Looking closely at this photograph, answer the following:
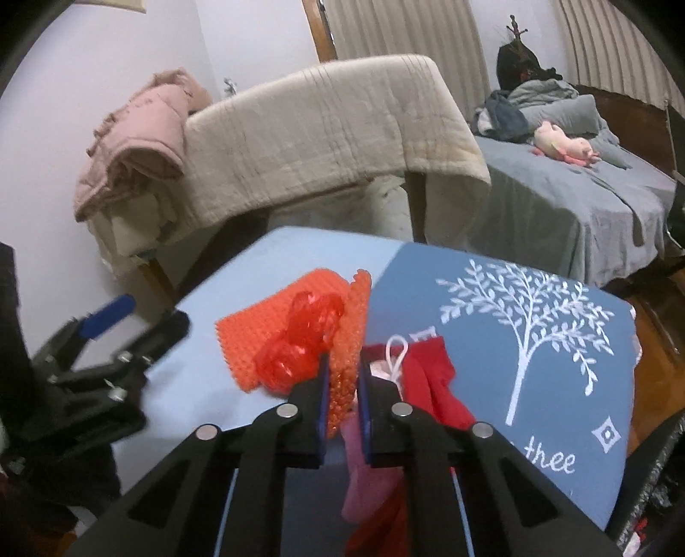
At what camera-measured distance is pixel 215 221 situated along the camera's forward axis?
22.69 inches

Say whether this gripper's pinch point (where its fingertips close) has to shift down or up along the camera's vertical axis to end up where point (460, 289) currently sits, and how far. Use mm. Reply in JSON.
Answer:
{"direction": "up", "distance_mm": 39}

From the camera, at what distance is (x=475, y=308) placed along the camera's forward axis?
0.233 metres

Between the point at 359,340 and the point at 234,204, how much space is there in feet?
1.779

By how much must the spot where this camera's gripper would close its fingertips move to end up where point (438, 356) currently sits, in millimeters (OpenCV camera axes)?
(75, 14, 66)

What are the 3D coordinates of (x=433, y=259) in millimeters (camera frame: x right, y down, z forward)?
(108, -39, 302)

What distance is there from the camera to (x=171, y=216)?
0.527 meters

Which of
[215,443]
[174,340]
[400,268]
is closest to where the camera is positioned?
[215,443]

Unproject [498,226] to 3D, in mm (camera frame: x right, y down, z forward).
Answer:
(592, -249, 852)

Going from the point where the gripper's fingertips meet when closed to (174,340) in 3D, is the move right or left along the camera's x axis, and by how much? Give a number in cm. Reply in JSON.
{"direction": "left", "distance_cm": 9.4}

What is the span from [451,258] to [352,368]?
230 mm

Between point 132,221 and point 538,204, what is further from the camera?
point 538,204

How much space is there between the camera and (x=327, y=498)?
13.7 cm

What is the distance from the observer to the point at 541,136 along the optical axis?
2.309ft

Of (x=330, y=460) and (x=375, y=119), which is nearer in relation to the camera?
(x=330, y=460)

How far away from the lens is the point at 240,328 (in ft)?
0.847

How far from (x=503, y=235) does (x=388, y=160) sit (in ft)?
1.952

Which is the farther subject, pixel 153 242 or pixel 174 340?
pixel 153 242

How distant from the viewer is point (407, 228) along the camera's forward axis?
4.627 feet

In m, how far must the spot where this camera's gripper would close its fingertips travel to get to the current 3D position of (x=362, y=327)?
0.024

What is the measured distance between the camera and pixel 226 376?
238 millimetres

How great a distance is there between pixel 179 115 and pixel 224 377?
54.2cm

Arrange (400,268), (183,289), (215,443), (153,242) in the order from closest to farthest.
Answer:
(215,443) < (400,268) < (153,242) < (183,289)

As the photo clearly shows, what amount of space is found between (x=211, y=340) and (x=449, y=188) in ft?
1.735

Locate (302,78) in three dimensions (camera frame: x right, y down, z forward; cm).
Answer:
(-7.9, -42.2, 38.9)

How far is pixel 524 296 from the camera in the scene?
0.734 feet

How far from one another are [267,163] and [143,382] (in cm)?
52.1
